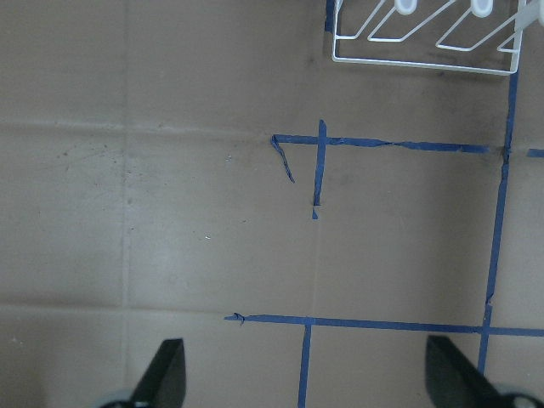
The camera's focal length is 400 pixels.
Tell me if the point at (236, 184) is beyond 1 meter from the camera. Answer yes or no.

no

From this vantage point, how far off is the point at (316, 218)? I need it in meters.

0.518 meters

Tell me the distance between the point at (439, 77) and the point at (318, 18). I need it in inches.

6.7 inches

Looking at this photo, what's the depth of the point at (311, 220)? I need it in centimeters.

51.8 centimeters

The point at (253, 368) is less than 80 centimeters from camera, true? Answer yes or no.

yes

